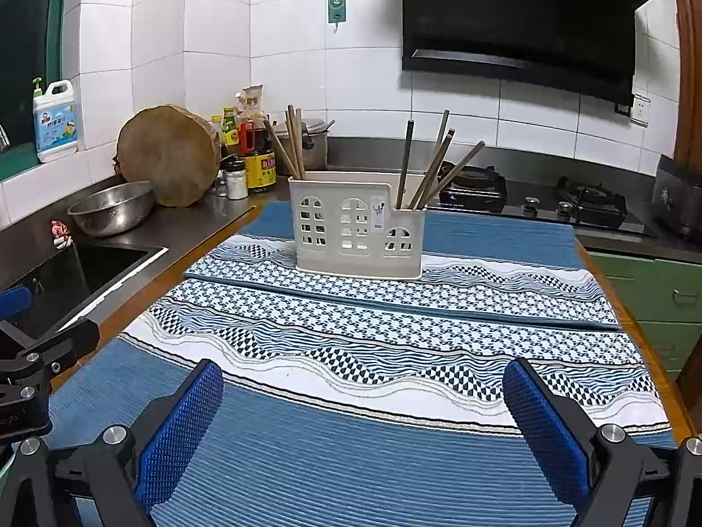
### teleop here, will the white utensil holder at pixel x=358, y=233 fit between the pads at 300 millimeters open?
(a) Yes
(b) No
a

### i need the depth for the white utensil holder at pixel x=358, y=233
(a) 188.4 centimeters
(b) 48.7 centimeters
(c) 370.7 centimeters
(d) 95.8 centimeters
b

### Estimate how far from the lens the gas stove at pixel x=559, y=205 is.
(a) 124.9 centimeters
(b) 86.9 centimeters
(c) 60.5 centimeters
b

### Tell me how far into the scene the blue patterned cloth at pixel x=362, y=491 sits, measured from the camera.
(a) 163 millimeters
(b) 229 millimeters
b

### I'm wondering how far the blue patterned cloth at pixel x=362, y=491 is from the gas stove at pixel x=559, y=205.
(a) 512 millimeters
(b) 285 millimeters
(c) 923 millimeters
c

